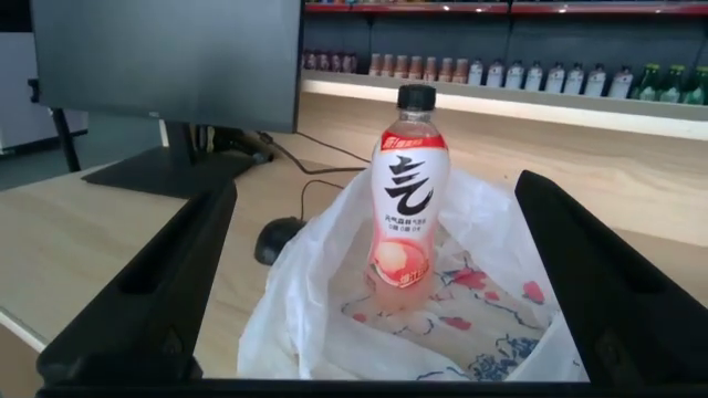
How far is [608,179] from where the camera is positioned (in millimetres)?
513

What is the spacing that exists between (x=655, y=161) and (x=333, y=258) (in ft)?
1.49

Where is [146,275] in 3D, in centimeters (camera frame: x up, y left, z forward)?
(-1.7, 4.4, 8.0)

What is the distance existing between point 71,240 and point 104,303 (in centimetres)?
51.0

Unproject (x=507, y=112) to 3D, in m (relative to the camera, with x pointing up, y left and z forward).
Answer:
(0.110, -0.198, 0.452)

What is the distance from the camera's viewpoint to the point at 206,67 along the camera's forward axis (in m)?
0.58

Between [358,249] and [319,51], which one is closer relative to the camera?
[358,249]

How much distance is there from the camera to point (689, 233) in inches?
19.35

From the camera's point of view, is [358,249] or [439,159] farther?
[358,249]

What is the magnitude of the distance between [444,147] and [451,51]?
5.836ft

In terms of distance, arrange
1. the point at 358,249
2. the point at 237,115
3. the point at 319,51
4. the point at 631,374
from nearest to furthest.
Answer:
the point at 631,374 < the point at 358,249 < the point at 237,115 < the point at 319,51

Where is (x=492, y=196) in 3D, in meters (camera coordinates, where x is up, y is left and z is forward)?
(0.004, -0.176, 0.443)

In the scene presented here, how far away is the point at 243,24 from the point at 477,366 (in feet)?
1.76

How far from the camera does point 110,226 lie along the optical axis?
19.90 inches

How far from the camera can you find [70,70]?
669 millimetres

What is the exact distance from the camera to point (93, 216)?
0.53 metres

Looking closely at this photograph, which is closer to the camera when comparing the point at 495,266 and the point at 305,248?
the point at 305,248

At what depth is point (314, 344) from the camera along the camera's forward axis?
10.82 inches

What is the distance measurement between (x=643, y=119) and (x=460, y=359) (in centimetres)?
33.5

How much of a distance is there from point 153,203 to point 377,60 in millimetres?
1534

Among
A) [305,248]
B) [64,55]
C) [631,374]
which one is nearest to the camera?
[631,374]

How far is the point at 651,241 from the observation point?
49.8cm

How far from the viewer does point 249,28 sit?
1.775 ft
